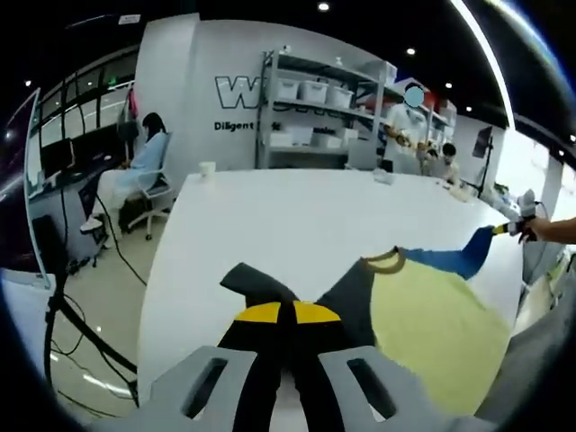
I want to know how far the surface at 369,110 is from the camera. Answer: 2.41 m
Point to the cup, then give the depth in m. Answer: 207,168, 0.73 m
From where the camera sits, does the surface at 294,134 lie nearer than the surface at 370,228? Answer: no
